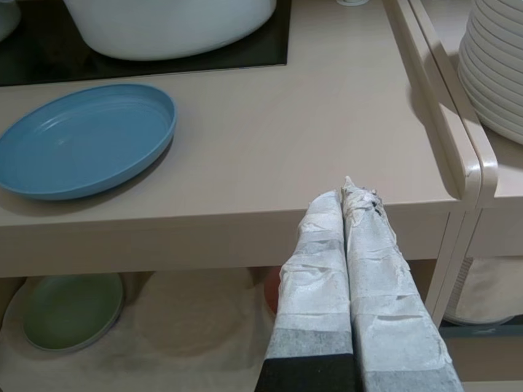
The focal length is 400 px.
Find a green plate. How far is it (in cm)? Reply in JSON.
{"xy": [72, 310], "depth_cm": 79.6}
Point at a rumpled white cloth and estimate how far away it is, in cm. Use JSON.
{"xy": [191, 367], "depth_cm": 71.9}
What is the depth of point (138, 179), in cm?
39.5
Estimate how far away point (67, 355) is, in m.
0.738
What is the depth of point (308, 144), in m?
0.415
